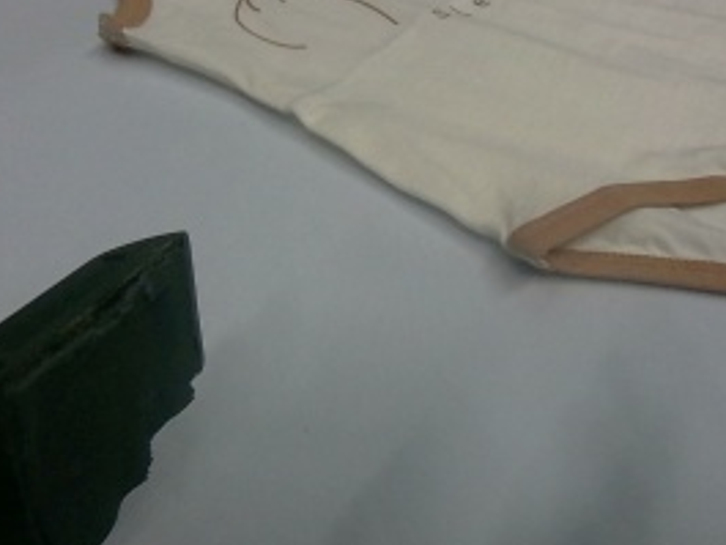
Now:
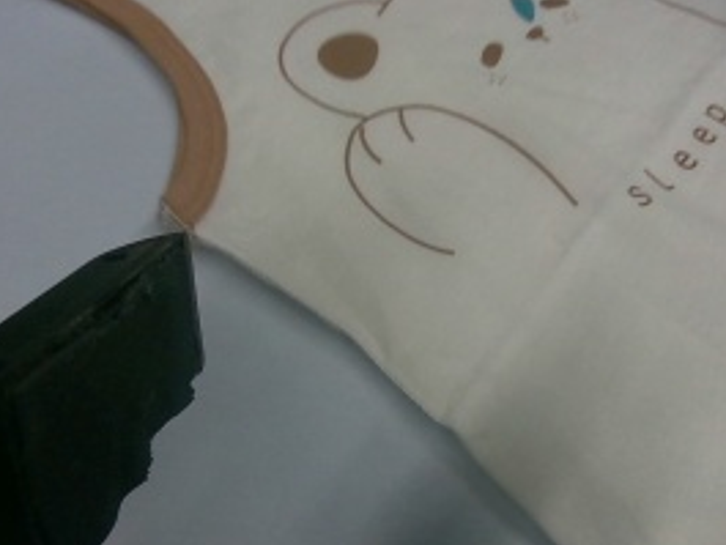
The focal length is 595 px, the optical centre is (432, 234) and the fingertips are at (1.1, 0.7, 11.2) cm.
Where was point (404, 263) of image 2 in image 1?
[270, 53]
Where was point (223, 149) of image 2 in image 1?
[148, 8]
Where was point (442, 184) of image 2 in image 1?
[302, 19]
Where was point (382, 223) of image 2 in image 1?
[256, 37]
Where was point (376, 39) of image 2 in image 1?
out of view
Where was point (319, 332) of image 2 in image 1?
[205, 83]
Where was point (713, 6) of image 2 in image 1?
out of view
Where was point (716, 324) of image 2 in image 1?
[491, 69]
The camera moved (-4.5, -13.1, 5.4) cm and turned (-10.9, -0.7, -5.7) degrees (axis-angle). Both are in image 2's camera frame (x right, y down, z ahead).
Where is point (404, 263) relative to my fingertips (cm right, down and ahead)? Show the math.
Match in image 1: (270, 53)
Lens distortion: small
Corrected for the turn = (270, 53) rotated by (10.9, 0.7, 5.7) degrees = (291, -96)
Shift in y = -96 - 263 = -359 px
Pixels from centre = -96 - 234 = -330 px
Depth = (focal length * move down - pixels from centre * move ahead) / shift = (595 * (-13.1) - (-330) * 5.4) / (-359) = (-7794.5 - (-1782)) / (-359) = -6012.5 / (-359) = 16.7 cm
Right of the camera = (x - centre x) * depth / focal length = (404 - 432) * 16.7 / 595 = -0.8 cm
Down from the camera = (y - centre y) * depth / focal length = (263 - 234) * 16.7 / 595 = 0.8 cm
Offset = (right, down, depth) - fingertips = (-0.8, 0.8, 16.7) - (1.1, 0.7, 11.2) = (-1.9, 0.1, 5.5) cm
Is that point where the fingertips would close? no
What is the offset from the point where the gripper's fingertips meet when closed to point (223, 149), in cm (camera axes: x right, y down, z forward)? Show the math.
Match in image 1: (148, 8)
Lens distortion: small
Corrected for the turn = (148, 8) rotated by (10.9, 0.7, 5.7) degrees = (160, -162)
Shift in y = -162 - 149 = -311 px
Pixels from centre = -162 - 234 = -396 px
Depth = (focal length * move down - pixels from centre * move ahead) / shift = (595 * (-13.1) - (-396) * 5.4) / (-311) = (-7794.5 - (-2138.4)) / (-311) = -5656.1 / (-311) = 18.2 cm
Right of the camera = (x - centre x) * depth / focal length = (223 - 432) * 18.2 / 595 = -6.4 cm
Down from the camera = (y - centre y) * depth / focal length = (149 - 234) * 18.2 / 595 = -2.6 cm
Offset = (right, down, depth) - fingertips = (-6.4, -2.6, 18.2) - (1.1, 0.7, 11.2) = (-7.5, -3.3, 7.0) cm
Is that point where the fingertips would close? no
